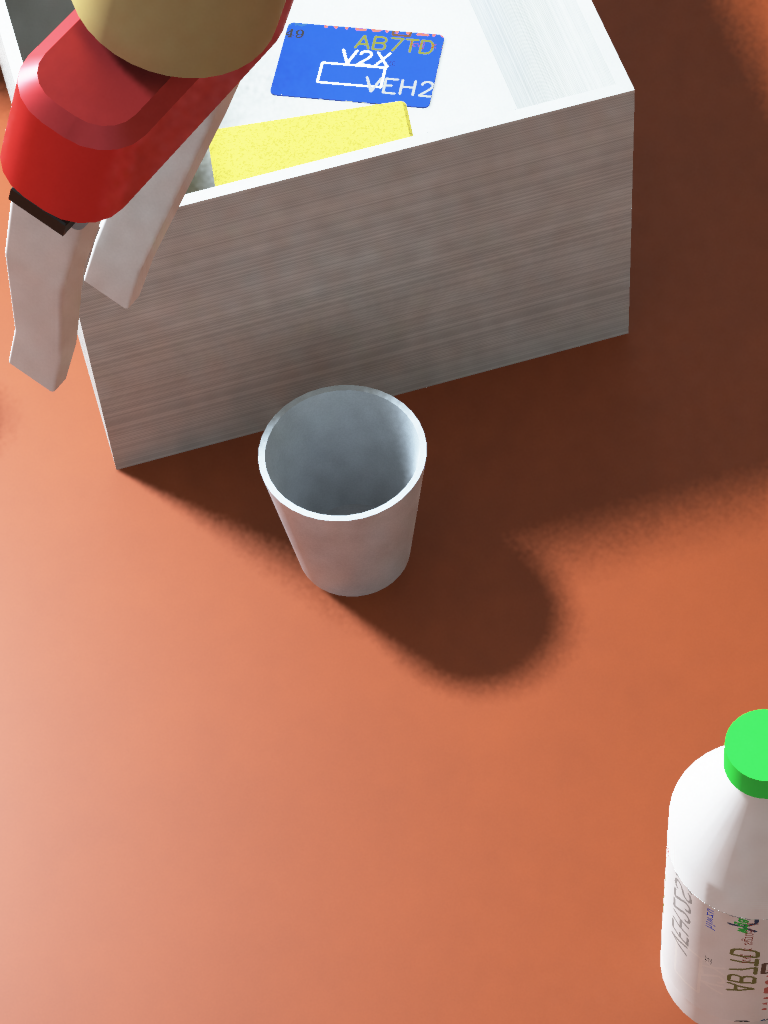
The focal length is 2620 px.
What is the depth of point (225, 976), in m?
1.10
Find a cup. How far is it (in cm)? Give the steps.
Pixel: (346, 475)
Edge pixels: (315, 390), (396, 577)
Span in the image = sqrt((396 - 315)^2 + (577 - 390)^2) = 204 px
Physical span: about 9.6 cm
Distance from the camera = focal length * physical span / span in the image = 2620 * 9.6 / 204 = 123.3 cm
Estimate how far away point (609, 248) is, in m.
1.23
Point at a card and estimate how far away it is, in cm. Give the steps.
Pixel: (357, 65)
Edge pixels: (279, 58), (436, 71)
Span in the image = sqrt((436 - 279)^2 + (71 - 58)^2) = 158 px
Physical span: about 8.6 cm
Distance from the camera = focal length * physical span / span in the image = 2620 * 8.6 / 158 = 142.6 cm
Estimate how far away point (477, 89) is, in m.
1.39
